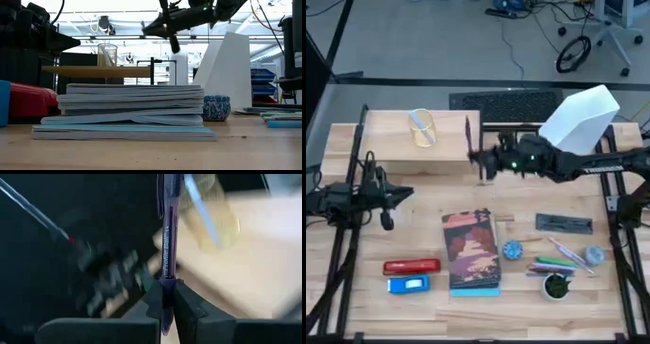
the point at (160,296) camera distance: 7.8 centimetres
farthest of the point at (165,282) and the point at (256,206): The point at (256,206)
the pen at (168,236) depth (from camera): 9.2 centimetres
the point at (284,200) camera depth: 25.5 centimetres
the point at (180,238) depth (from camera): 42.4 centimetres
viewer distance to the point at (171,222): 8.9 centimetres
